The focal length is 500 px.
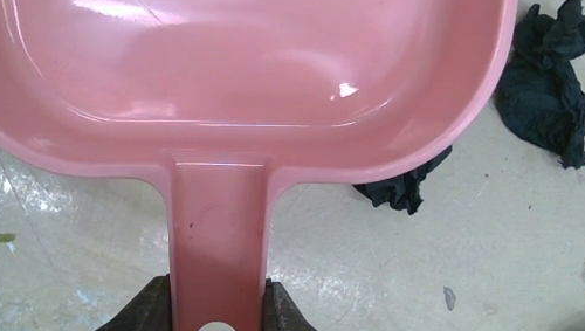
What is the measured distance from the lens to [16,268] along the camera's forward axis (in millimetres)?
210

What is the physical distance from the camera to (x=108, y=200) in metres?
0.21

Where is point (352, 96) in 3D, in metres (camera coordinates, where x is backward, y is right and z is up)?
(-0.156, 0.017, 0.020)

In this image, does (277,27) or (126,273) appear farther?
(126,273)

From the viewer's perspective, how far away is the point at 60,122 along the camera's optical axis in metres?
0.14

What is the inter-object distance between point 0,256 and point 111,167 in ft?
0.44

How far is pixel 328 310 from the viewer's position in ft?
0.82

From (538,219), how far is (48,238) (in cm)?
24.2

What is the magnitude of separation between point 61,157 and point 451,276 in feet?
0.70

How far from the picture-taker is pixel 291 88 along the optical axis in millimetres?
153

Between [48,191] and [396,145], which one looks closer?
[396,145]

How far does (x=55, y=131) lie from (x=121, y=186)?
0.09m

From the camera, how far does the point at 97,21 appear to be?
0.452ft

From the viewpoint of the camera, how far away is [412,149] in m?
0.13

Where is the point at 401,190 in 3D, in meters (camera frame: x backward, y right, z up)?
(-0.230, 0.048, -0.011)

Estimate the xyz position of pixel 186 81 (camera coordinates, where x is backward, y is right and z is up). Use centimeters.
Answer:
(-14.6, -3.1, 2.4)

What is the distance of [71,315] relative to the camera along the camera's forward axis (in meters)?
0.22

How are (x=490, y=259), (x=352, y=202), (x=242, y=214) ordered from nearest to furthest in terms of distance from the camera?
(x=242, y=214) → (x=352, y=202) → (x=490, y=259)

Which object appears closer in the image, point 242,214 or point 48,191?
point 242,214

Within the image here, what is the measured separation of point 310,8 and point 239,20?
0.02m

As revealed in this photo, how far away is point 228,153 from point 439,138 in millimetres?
51

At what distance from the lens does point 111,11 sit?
138 mm

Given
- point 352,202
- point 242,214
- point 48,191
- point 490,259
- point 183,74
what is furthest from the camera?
point 490,259
